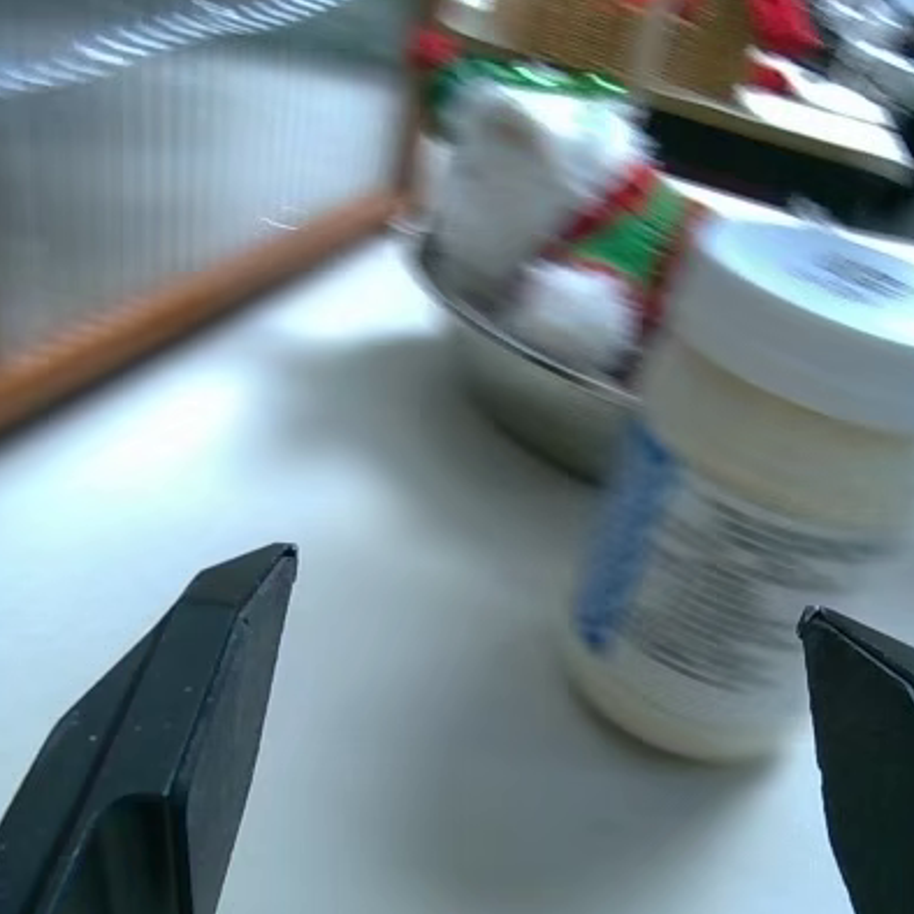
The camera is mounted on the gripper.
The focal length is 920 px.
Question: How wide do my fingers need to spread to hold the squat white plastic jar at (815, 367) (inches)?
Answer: Roughly 2.4 in.

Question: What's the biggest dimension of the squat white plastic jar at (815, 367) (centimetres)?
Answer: Roughly 12.9 cm.

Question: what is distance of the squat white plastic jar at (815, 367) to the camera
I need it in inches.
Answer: Roughly 7.0 in.

